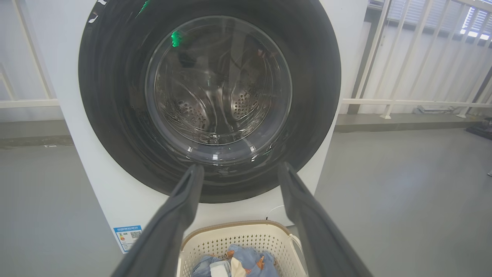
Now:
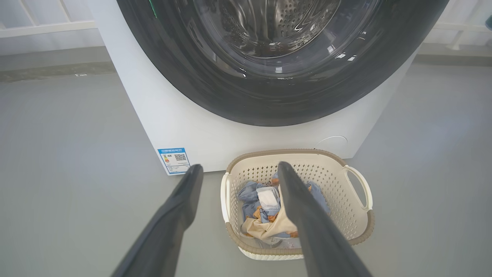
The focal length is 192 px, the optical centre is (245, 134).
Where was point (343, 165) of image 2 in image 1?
[288, 234]
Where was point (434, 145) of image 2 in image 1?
[378, 205]
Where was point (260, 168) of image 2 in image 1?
[215, 241]
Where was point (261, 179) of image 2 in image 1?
[217, 253]
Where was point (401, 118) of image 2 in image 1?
[348, 181]
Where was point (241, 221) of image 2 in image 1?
out of view
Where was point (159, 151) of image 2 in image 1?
[115, 229]
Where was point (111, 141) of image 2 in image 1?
[68, 217]
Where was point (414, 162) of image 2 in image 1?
[360, 223]
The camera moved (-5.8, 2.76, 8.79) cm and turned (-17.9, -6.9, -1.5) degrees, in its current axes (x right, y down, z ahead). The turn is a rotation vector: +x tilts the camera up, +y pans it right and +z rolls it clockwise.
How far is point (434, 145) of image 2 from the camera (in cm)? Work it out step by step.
In image 1: (378, 205)
Lens distortion: too large to triangulate
Depth by eye: about 66.7 cm
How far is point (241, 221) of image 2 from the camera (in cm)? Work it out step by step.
In image 1: out of view, so can't triangulate
Depth by eye: about 44.4 cm
